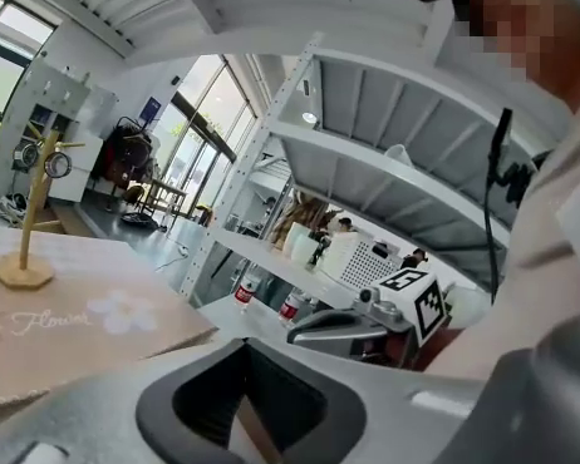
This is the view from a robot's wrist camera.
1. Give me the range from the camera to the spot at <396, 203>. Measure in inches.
32.4 in or so.
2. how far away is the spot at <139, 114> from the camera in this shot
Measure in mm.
Depth: 2459 mm.
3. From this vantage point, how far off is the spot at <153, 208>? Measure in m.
Its depth is about 3.262 m.
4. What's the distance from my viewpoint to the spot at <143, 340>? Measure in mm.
Around 291 mm.
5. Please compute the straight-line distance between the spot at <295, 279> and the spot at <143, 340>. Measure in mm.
About 426 mm, straight-line.
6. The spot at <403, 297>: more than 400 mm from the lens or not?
No.
